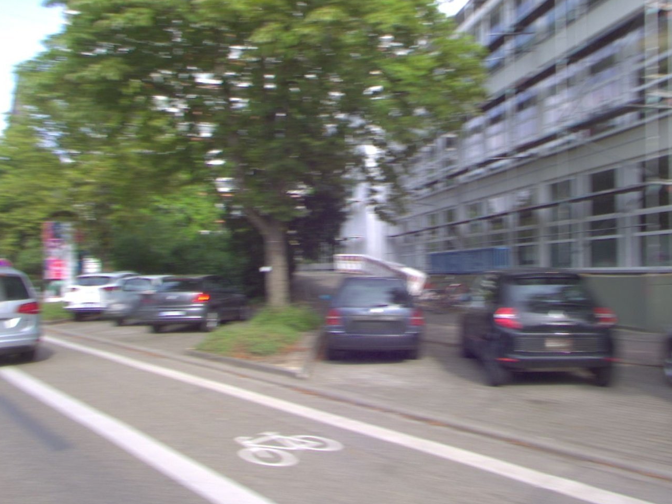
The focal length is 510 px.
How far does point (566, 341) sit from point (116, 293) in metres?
13.5

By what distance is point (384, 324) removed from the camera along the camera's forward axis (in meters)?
8.04

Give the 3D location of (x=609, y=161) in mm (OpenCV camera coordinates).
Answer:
(7713, -2456, 14024)

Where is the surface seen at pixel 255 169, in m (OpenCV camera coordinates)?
(-2.97, -2.96, 19.62)

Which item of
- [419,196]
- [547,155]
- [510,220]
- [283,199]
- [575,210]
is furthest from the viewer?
[419,196]

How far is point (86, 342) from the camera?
1249cm

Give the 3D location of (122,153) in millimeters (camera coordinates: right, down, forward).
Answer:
(-8891, -3953, 22400)

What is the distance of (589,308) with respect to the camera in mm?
6249

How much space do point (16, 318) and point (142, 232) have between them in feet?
58.9

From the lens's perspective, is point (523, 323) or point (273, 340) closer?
point (523, 323)

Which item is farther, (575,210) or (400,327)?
(575,210)

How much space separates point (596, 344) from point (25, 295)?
8935mm

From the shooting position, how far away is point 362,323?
807 cm

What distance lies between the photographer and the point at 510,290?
6625 millimetres

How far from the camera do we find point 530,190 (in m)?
17.1

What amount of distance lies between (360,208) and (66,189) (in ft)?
50.3

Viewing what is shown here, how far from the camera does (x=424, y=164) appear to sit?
2460 cm

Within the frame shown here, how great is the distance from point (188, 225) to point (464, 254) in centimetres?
3159

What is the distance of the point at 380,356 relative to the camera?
914cm

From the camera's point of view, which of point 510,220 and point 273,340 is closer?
point 273,340

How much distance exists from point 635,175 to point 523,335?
948cm

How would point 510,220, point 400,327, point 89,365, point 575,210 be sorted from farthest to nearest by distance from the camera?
point 510,220 → point 575,210 → point 89,365 → point 400,327

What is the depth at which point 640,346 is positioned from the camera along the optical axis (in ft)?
31.6
